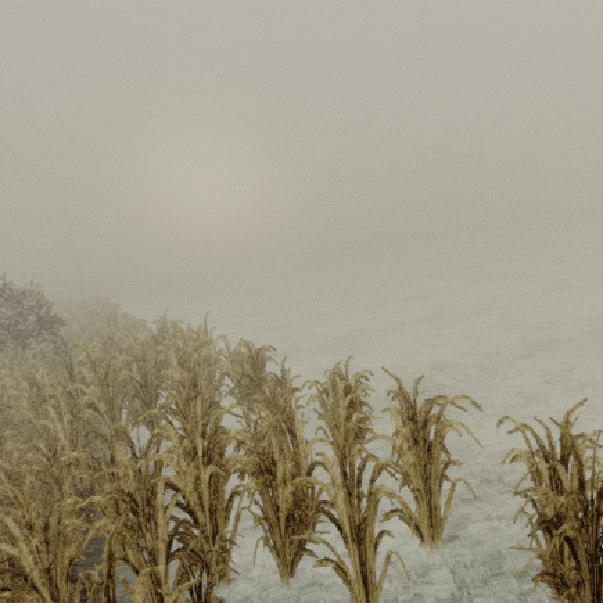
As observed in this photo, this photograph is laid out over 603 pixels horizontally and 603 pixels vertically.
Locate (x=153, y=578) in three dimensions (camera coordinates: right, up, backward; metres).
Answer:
(-1.26, -2.41, -3.85)

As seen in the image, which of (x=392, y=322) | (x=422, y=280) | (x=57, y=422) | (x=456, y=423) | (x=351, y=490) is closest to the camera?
(x=351, y=490)

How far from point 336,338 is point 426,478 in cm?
1056

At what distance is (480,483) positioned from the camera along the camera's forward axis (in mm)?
5244

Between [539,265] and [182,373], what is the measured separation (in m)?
21.0

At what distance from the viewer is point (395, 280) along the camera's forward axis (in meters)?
26.7

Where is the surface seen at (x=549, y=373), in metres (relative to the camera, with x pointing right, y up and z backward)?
(4.95, -1.44, -8.19)

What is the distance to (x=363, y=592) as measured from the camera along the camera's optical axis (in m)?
3.58

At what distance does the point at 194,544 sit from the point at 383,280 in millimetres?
24665

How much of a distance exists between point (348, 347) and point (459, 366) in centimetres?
422

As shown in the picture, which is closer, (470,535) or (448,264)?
(470,535)

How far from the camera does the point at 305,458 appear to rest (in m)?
4.62

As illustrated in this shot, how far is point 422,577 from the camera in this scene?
3985 millimetres

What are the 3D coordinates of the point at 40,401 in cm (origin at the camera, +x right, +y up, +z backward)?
(-461, -184, -851)

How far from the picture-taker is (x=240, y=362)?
9.01 m

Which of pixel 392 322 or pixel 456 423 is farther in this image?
pixel 392 322

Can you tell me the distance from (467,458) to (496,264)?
75.1ft

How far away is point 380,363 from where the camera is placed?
36.0 feet

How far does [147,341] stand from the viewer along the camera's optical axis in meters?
11.6

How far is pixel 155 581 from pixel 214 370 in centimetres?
462

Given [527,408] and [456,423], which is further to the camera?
[527,408]

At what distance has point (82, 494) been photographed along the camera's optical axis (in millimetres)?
6700

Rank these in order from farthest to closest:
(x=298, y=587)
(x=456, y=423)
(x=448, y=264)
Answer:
(x=448, y=264), (x=298, y=587), (x=456, y=423)
